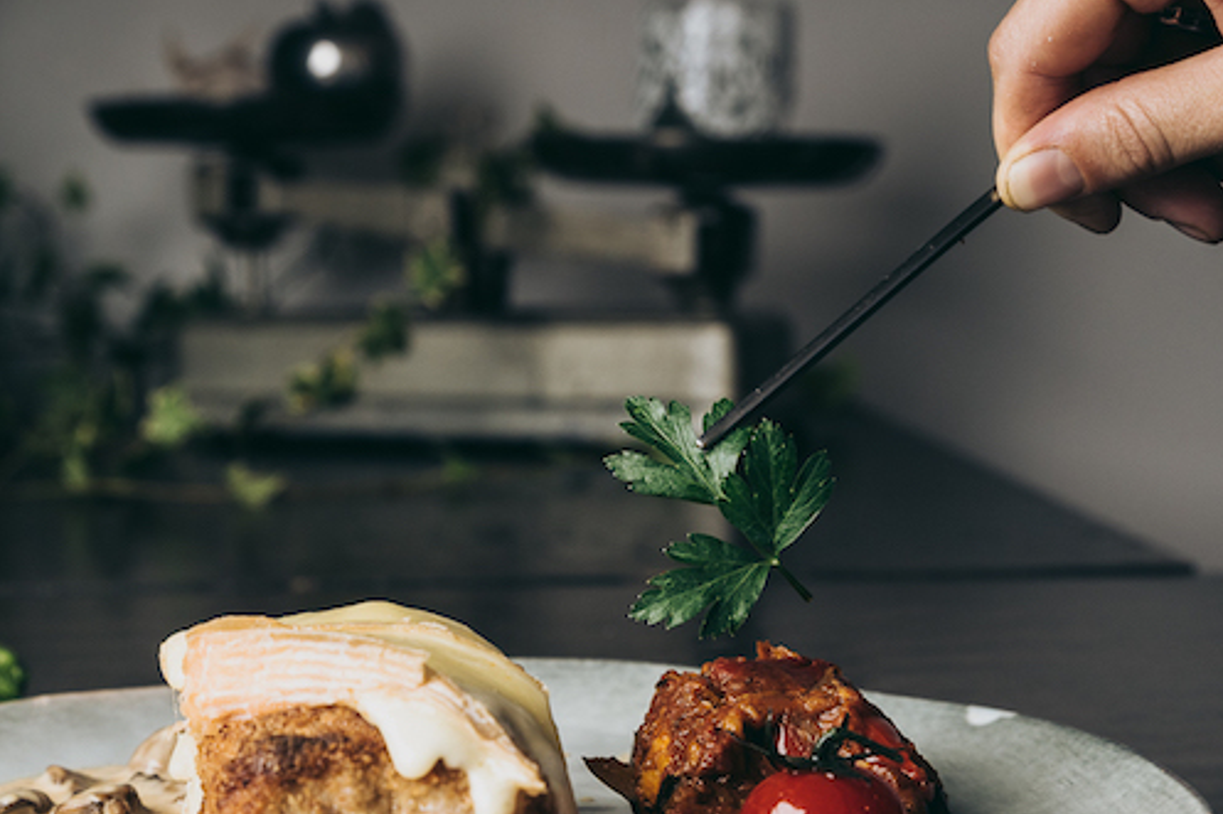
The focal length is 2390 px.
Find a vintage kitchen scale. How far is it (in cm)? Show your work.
Location: (483, 328)
Endpoints: (217, 239), (874, 158)
Size in the image = sqrt((874 - 217)^2 + (239 - 158)^2) = 662 px
Physical size ≈ 32.3 cm
Distance = focal length * physical size / size in the image = 2390 * 32.3 / 662 = 116.6 cm
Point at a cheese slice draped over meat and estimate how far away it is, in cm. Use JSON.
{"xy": [412, 721], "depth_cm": 43.1}
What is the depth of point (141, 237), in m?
1.447
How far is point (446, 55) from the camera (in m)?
1.388
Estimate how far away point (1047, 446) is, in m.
1.410
